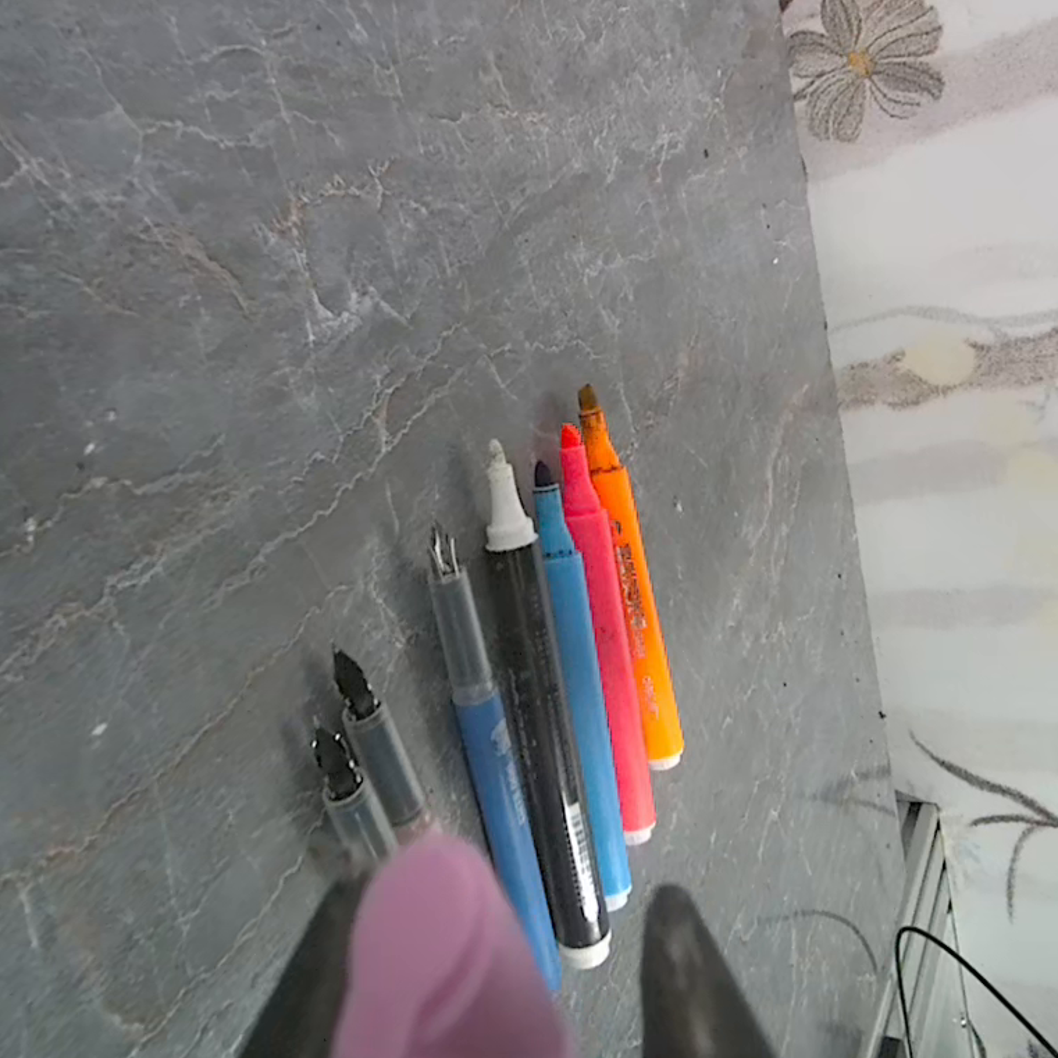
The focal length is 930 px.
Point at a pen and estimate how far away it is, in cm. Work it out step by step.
Position in the image: (516, 594)
Edge pixels: (488, 451), (584, 966)
Span in pixels = sqrt((584 - 488)**2 + (966 - 451)**2) = 524 px
Actual span ~ 13.2 cm
Depth = focal length * actual span / span in pixels = 930 * 13.2 / 524 = 23.4 cm
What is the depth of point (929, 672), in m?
0.686
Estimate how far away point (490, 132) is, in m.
0.275
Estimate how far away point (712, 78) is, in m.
0.454
